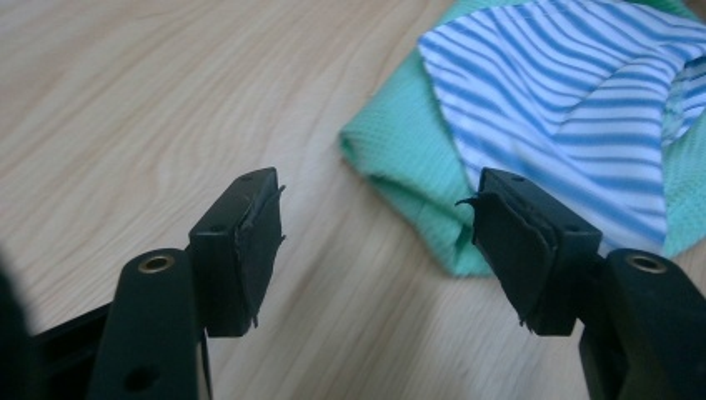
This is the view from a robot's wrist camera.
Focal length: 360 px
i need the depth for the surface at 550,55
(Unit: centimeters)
14.2

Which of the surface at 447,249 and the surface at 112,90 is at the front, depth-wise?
surface at 447,249

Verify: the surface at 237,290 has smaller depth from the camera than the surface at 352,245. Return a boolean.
true

